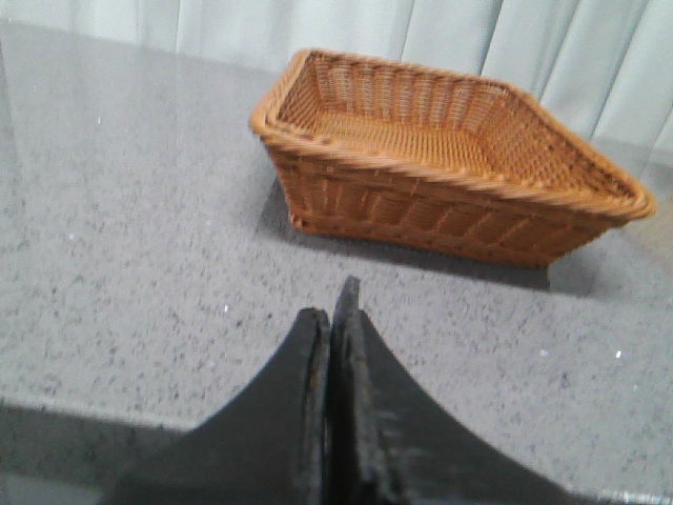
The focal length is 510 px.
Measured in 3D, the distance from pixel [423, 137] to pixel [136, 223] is 33.8 cm.
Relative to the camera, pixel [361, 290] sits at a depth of 28.1 cm.
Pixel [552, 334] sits 27.7 cm from the camera.
